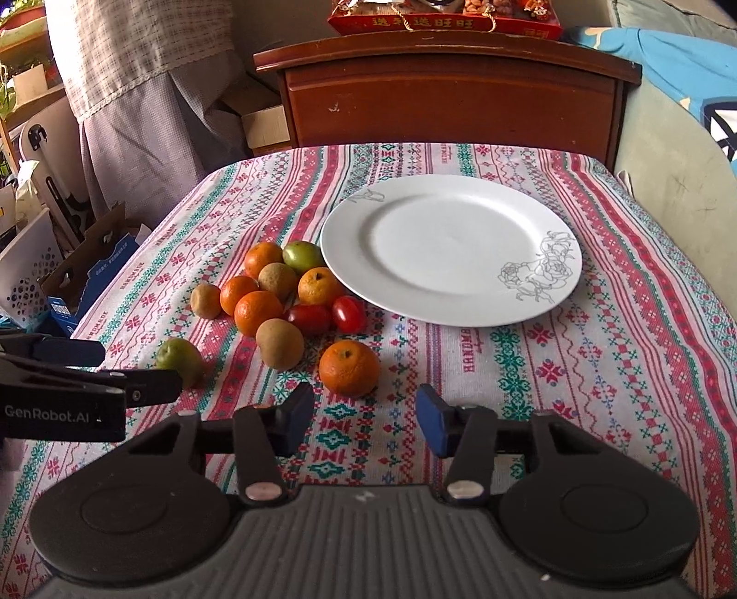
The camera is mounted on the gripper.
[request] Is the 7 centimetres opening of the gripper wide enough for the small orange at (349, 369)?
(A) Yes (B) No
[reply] A
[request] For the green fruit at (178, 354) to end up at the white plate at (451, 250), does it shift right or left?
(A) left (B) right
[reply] B
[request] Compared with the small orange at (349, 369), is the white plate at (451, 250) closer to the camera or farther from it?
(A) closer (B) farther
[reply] B
